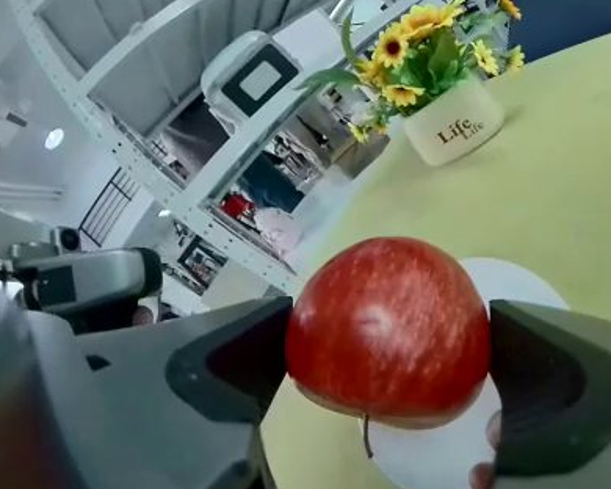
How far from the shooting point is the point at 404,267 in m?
0.066

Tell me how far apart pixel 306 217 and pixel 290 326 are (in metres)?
0.935

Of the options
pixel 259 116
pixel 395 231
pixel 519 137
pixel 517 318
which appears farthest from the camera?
pixel 259 116

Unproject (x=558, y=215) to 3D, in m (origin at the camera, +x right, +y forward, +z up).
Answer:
(0.166, 0.100, 0.010)

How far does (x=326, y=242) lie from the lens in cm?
41.6

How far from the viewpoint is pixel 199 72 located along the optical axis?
0.965 meters

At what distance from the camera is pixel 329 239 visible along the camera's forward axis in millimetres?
413

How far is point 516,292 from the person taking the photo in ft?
0.352

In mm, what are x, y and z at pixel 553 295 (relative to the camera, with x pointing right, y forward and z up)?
(128, 85, -37)

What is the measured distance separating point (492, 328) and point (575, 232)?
0.108 meters

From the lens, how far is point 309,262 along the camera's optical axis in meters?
0.427

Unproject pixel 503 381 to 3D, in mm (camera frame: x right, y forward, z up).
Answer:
(60, 59, -51)

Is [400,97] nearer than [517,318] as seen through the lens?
No

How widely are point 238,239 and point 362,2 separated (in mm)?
5144

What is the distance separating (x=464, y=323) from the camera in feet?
0.193

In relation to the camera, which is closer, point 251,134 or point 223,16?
point 251,134

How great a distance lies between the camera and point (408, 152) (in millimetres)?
349

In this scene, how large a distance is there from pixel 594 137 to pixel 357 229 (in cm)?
30.5

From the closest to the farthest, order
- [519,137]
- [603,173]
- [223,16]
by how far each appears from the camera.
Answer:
[603,173] < [519,137] < [223,16]

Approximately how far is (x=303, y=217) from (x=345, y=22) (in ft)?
2.868

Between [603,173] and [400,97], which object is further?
[400,97]

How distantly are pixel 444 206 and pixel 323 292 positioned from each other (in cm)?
19.7

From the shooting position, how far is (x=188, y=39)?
682mm
